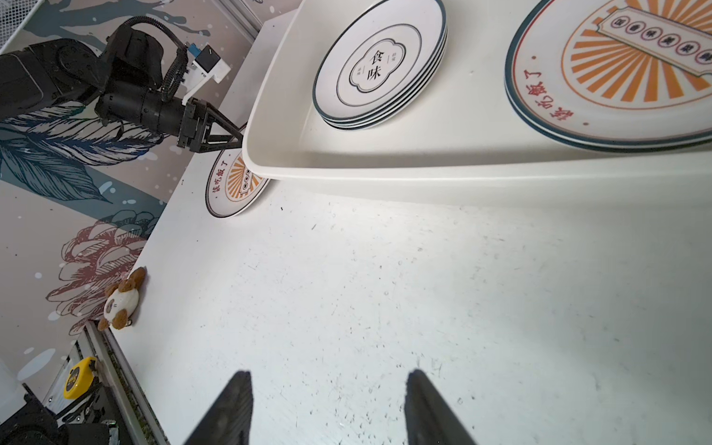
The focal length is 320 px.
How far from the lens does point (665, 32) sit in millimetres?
245

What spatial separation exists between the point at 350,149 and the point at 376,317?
0.631 feet

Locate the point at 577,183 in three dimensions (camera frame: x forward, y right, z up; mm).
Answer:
(174, 113, 19)

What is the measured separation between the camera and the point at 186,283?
0.477 metres

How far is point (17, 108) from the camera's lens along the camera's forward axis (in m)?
0.323

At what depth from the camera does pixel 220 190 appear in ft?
1.683

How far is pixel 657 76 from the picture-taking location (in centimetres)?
23.8

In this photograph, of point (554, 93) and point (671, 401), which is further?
point (554, 93)

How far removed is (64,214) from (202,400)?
47.5 cm

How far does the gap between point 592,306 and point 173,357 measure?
0.471m

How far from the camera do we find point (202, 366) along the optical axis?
1.286ft

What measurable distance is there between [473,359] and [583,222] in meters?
0.119

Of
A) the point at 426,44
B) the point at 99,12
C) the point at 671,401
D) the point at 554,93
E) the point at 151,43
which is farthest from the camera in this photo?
the point at 99,12

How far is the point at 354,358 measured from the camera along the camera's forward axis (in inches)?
11.45

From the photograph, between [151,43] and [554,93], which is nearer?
[554,93]

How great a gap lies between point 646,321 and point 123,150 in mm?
797

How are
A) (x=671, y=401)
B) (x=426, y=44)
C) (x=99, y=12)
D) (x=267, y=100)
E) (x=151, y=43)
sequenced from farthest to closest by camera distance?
(x=99, y=12) → (x=151, y=43) → (x=267, y=100) → (x=426, y=44) → (x=671, y=401)

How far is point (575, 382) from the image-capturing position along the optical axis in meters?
0.211

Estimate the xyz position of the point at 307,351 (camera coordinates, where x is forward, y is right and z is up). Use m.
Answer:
(0.319, -0.050, -0.119)

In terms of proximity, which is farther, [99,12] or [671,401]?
[99,12]

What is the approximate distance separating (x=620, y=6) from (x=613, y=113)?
9.9 centimetres

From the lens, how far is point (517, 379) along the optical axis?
0.226 m

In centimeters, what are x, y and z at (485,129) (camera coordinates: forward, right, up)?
(30.3, 11.8, 8.2)
